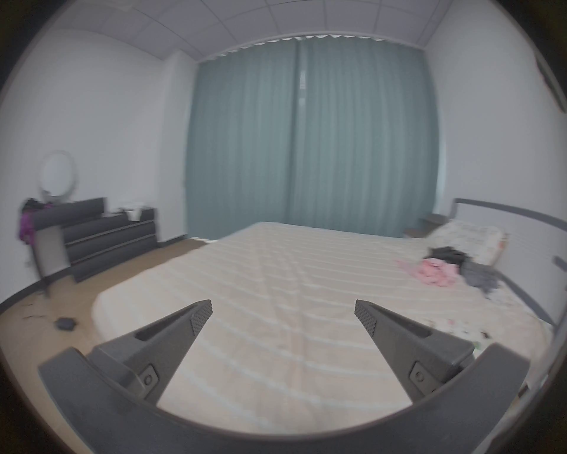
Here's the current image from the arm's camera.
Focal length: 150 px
Q1. Need depth of the spot at column 200, row 296 from the camera. Report lengths in millimeters. Just the number.
A1. 453

Q2. Give me the range from the camera to the spot at column 159, row 300. Report lengths in millimeters. Just the number.
A2. 380

Q3. In this picture, how far from the camera is the spot at column 313, row 288, in millimeters? Just the number.
A3. 559

Q4. distance camera the spot at column 245, row 314
Report lengths in millimeters. Just the number.
A4. 412

Q5. Is the spot at column 399, row 255 set back farther from the camera than the spot at column 317, row 324? True or false?
A5. True

Q6. In three-dimensional space, how far apart are the spot at column 200, row 296 and the spot at column 399, row 255, in millimeters? Just the number.
A6. 1164

